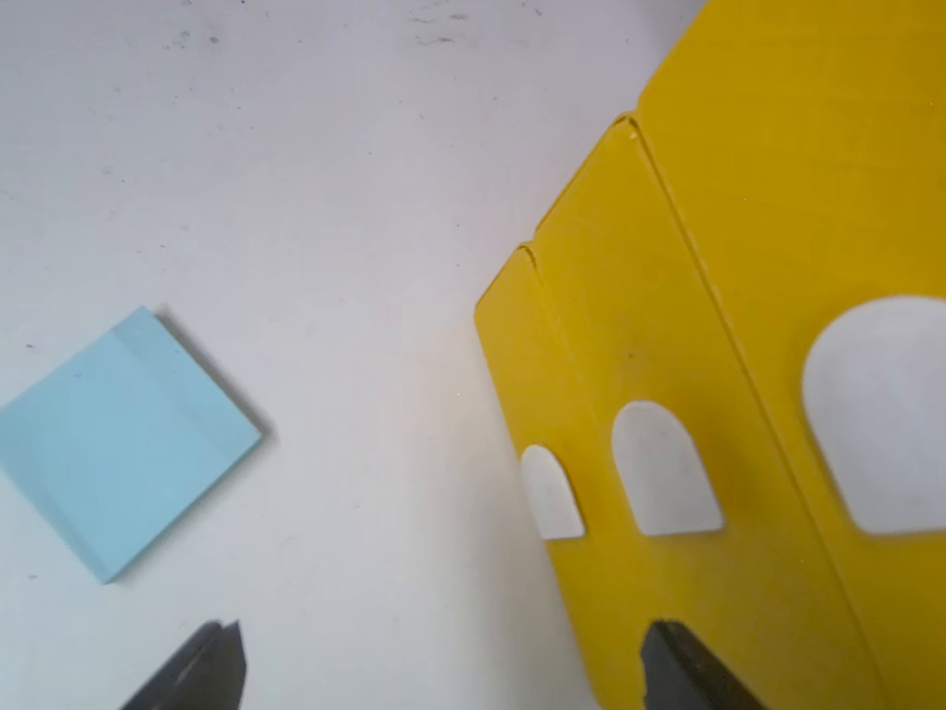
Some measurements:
Lining my fingers up with the blue note seen at 127,433 takes a sideways move of 129 millimeters left.
The fingertips would come level with the blue note seen at 127,433 after a forward move of 122 millimeters.
